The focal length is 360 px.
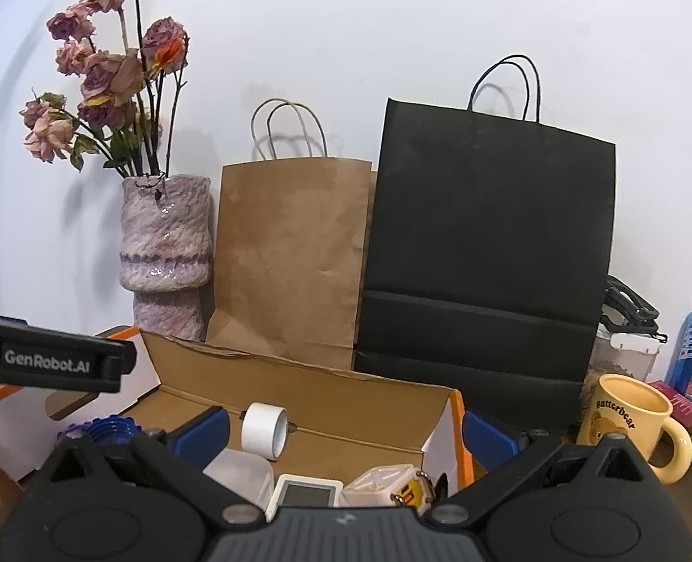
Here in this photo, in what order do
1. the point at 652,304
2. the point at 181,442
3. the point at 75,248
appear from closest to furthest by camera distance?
the point at 181,442
the point at 652,304
the point at 75,248

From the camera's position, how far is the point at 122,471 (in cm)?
6.8

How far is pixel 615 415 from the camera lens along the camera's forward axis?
247mm

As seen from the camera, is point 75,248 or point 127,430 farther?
point 75,248

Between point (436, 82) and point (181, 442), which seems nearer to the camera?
point (181, 442)

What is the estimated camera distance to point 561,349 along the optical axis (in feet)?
1.033

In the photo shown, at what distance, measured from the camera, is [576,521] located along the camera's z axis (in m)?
0.042

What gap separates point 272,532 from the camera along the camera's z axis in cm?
4.6

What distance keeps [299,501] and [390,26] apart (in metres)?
0.557

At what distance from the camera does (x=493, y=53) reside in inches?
15.14

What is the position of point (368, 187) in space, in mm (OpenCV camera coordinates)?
(25, -108, 403)

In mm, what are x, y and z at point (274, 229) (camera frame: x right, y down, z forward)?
(-85, -64, 421)

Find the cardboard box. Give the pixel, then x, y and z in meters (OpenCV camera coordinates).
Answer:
(346, 387), at (0.001, 0.090, 0.293)

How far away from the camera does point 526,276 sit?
1.047ft

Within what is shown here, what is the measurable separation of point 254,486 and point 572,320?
326 millimetres

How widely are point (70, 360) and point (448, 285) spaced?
31.3 centimetres

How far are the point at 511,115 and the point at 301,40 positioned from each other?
311 mm

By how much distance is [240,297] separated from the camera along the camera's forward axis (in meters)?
0.445
